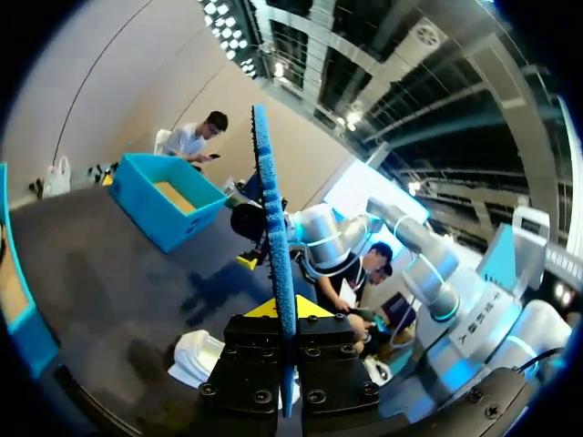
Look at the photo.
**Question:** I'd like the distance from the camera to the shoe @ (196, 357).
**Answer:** Roughly 21.1 cm.

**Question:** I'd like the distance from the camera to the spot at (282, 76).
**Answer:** Roughly 546.1 cm.

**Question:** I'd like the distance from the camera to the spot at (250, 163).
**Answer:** Roughly 252.6 cm.

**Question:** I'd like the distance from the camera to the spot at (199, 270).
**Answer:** Roughly 51.4 cm.

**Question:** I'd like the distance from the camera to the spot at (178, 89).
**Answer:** Roughly 149.0 cm.

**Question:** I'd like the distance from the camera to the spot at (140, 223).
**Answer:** Roughly 42.8 cm.

